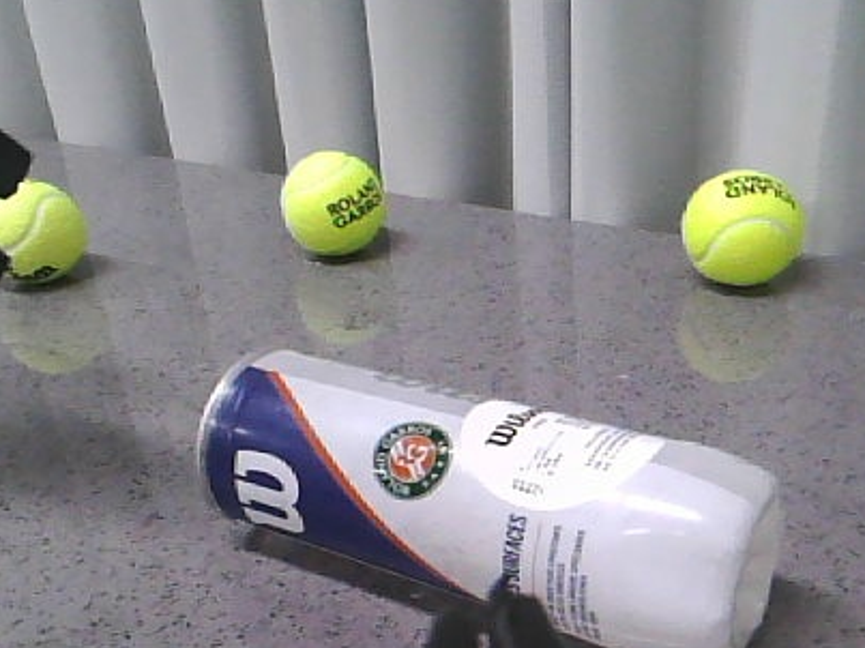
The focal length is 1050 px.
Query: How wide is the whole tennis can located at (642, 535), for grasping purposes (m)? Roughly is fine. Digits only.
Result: 0.07
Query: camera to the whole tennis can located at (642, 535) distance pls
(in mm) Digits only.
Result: 333
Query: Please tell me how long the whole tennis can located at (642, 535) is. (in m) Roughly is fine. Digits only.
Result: 0.22
